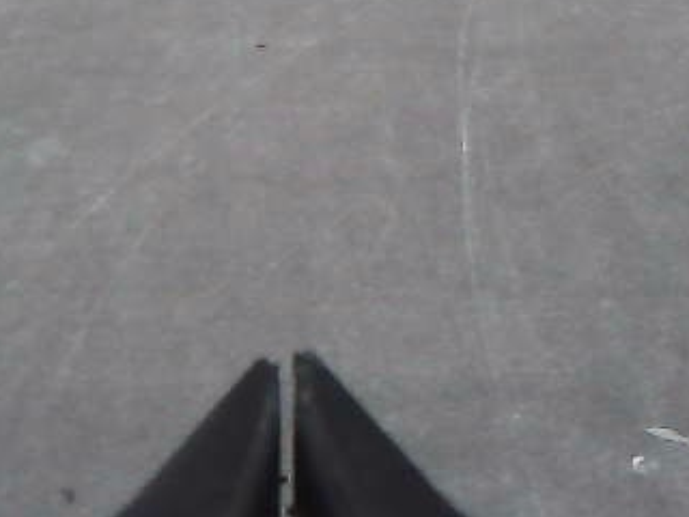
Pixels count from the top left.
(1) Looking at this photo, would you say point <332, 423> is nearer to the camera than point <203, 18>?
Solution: Yep.
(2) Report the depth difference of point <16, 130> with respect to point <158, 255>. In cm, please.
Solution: Roughly 5.7cm farther from the camera.
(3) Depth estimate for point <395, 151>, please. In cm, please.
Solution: Depth: 37.4cm.
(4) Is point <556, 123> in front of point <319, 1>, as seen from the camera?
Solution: Yep.
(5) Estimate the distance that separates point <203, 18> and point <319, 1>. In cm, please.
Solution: Somewhere around 6.0cm.
